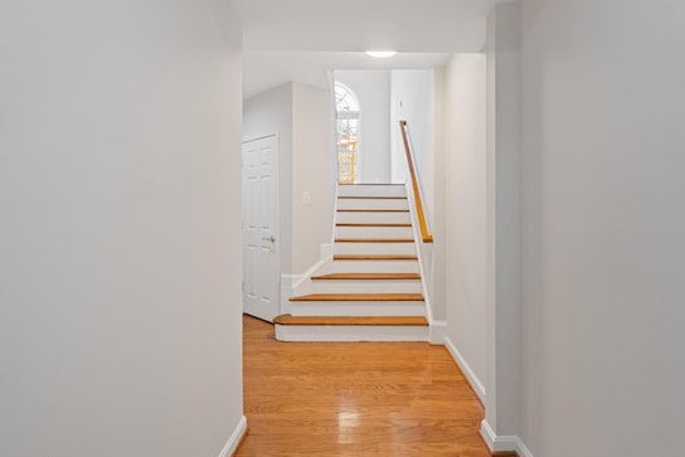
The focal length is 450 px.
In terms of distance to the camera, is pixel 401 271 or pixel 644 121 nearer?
pixel 644 121

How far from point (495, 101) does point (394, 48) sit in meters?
0.93

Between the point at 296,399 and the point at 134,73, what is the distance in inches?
87.3

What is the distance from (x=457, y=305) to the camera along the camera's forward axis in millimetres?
3502

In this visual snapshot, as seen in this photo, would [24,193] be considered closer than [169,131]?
Yes

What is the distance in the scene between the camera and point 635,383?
1235mm

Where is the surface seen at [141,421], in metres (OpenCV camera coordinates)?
(-0.57, 0.55, 1.32)

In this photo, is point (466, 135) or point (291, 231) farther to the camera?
point (291, 231)

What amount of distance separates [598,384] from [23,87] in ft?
5.62

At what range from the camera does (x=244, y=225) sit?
5363mm

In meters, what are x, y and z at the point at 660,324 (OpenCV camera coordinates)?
(0.82, 0.25, 1.13)

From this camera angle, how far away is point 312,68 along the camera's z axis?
4.26 meters

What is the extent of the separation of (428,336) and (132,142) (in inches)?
129

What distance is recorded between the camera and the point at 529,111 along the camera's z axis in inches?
80.0

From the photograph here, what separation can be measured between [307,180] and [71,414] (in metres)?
3.97

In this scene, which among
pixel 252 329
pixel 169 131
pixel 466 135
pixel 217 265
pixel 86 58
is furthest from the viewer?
pixel 252 329

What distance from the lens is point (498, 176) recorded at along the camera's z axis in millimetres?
2155

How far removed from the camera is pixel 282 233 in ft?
15.7

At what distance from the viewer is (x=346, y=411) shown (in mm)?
2673

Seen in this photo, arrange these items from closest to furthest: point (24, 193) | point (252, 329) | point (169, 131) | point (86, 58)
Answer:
1. point (24, 193)
2. point (86, 58)
3. point (169, 131)
4. point (252, 329)

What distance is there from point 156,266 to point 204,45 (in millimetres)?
942

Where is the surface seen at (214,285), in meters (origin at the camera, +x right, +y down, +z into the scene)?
(-0.56, 0.25, 2.00)

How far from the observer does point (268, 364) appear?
353cm
